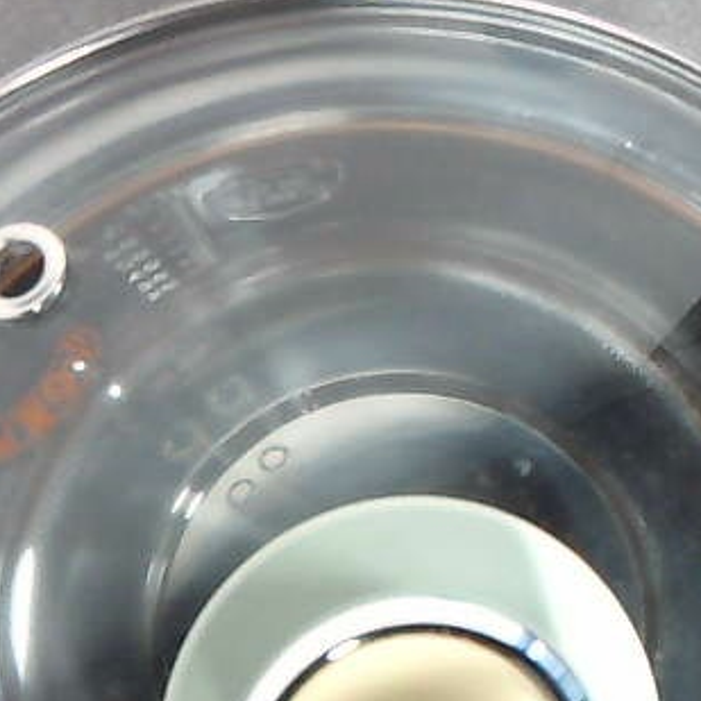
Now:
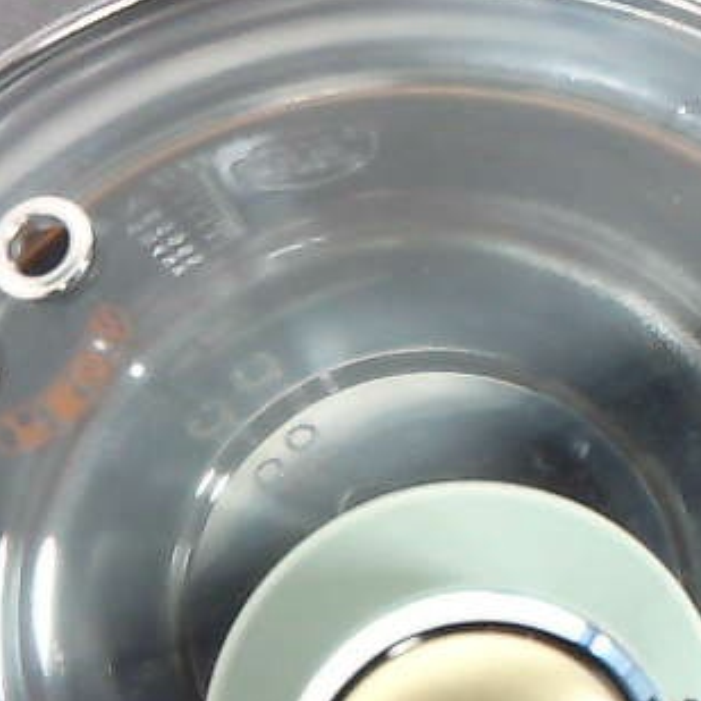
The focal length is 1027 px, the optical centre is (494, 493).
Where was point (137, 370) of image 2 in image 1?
[115, 391]
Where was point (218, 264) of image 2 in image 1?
[193, 289]
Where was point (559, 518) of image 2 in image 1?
[504, 525]
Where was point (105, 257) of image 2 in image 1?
[79, 281]
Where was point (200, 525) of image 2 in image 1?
[175, 543]
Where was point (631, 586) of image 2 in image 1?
[573, 589]
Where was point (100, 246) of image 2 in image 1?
[74, 270]
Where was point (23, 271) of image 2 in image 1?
[0, 293]
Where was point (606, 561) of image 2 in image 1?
[549, 565]
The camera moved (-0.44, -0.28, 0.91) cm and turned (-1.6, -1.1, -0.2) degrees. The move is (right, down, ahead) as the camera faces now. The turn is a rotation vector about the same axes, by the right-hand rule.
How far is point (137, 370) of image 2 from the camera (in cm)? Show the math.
Same point in image 1: (115, 391)
Lens distortion: small
With the camera's turn undone = (115, 391) rotated by (1.6, 1.1, 0.2) degrees = (136, 361)
Shift in y = 361 − 370 = -9 px, too small to triangulate
Estimated depth ≈ 19.3 cm
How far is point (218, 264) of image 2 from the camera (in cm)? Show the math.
Same point in image 1: (193, 289)
Lens distortion: small
With the camera's turn undone = (193, 289) rotated by (1.6, 1.1, 0.2) degrees = (213, 259)
Shift in x = 213 − 218 = -5 px, too small to triangulate
Estimated depth ≈ 18.7 cm
